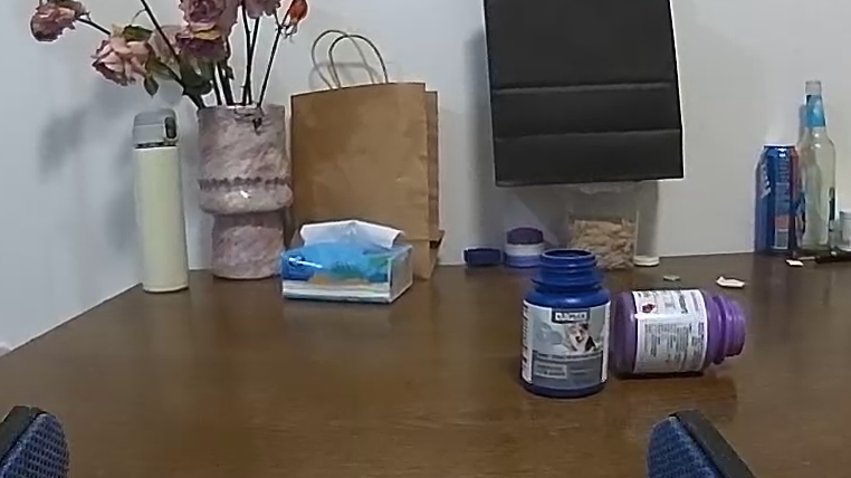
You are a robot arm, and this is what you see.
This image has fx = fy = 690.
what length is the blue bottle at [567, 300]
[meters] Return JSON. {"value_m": 0.10}
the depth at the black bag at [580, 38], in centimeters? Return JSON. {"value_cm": 84}
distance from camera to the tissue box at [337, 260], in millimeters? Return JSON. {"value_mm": 785}
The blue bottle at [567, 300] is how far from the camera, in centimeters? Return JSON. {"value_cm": 46}
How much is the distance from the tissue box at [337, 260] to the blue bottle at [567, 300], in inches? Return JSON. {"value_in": 15}
